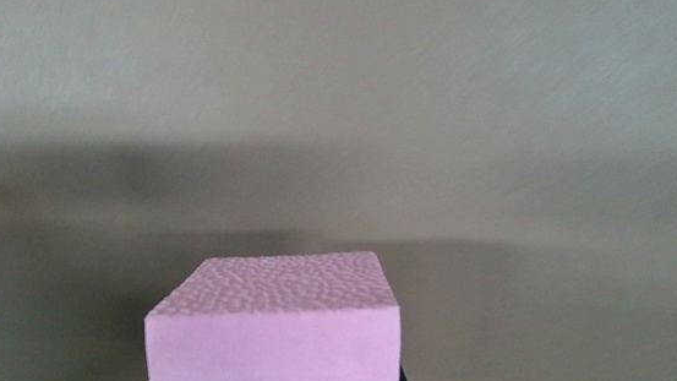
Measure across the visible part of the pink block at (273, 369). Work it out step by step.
Real size ≈ 6.0 cm
Edges: (148, 369), (398, 369)
Size in pixels = 398 - 148 = 250 px
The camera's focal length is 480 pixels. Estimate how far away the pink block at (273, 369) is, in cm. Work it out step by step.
Depth = focal length · real size / size in pixels = 480 · 6.0 / 250 = 11.5 cm
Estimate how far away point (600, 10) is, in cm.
20.0
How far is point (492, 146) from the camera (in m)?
0.214
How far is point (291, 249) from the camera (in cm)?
23.4
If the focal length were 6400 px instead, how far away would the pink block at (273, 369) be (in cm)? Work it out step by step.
Depth = focal length · real size / size in pixels = 6400 · 6.0 / 250 = 153.6 cm
